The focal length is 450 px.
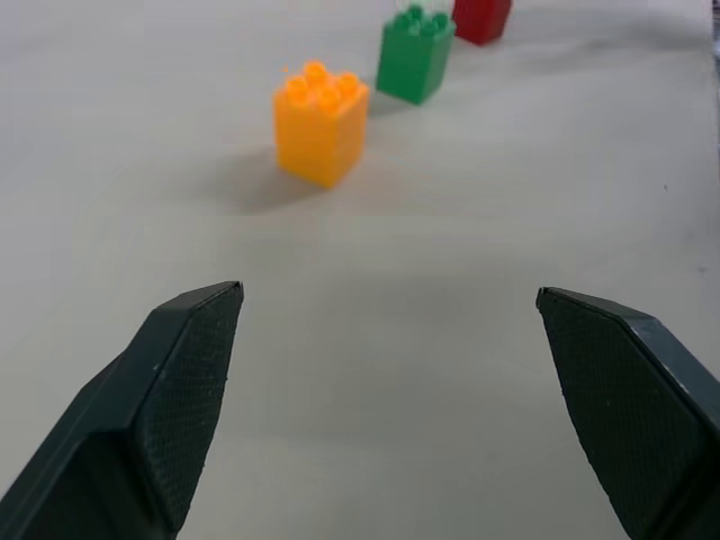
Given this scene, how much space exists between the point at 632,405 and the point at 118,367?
77 mm

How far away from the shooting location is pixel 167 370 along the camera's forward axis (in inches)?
2.50

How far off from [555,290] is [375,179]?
12.7 cm

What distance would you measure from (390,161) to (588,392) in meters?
0.161

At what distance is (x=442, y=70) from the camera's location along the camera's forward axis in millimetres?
260

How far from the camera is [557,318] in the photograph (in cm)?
9.4

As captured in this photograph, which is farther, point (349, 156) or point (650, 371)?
point (349, 156)

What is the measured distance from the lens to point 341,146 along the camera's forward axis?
200mm

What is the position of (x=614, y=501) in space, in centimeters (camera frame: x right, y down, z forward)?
(4.1, 3.7, 7.1)

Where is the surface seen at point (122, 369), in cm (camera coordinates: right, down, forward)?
(-3.4, 1.4, 6.2)

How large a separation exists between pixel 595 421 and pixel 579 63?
0.294m

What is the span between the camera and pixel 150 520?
63 millimetres

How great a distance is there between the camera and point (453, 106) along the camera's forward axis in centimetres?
25.3

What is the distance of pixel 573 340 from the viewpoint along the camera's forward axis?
0.087 metres

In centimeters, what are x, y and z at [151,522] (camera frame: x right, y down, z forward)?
(-3.0, 3.6, 6.3)

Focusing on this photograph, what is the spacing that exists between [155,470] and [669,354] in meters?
0.077

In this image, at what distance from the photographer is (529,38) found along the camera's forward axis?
31.1cm

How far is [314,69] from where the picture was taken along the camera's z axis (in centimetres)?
19.9

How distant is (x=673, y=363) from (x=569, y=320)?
25mm

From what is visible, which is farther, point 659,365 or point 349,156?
point 349,156

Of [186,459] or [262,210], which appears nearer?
[186,459]
